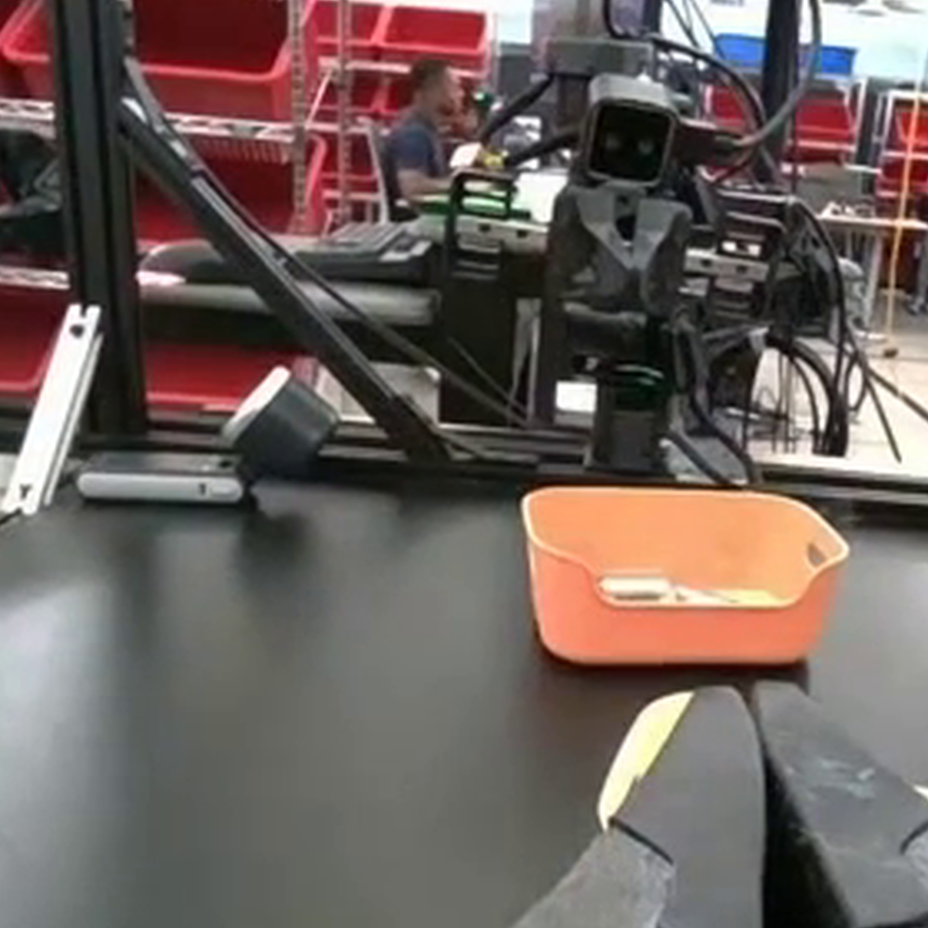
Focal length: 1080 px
Let me know the depth of the orange tray at (x=681, y=571). (in cm) Roughly is fine. Write numbers in words.
sixty centimetres
With the gripper opened to 7 centimetres, will the orange tray at (x=681, y=571) fit between the fingers? Yes or no?
no
